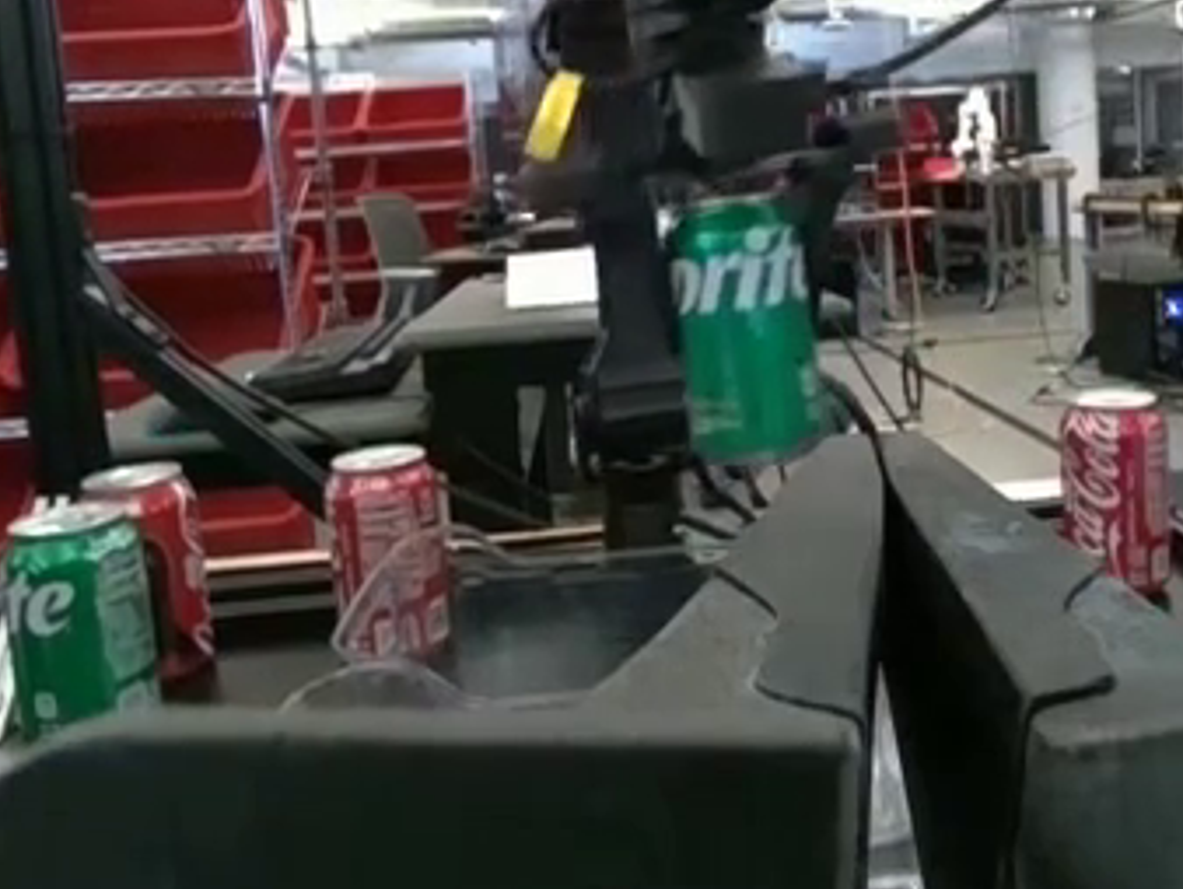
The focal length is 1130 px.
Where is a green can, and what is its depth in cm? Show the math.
Pixel: (736, 253)
Edge pixels: (682, 339), (814, 322)
Size in pixels = sqrt((814 - 682)^2 + (339 - 322)^2) = 133 px
Real size: about 6.3 cm
Distance = focal length * real size / size in pixels = 1130 * 6.3 / 133 = 53.5 cm
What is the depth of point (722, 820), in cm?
3.4
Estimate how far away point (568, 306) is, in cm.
126.2
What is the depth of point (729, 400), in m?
0.533
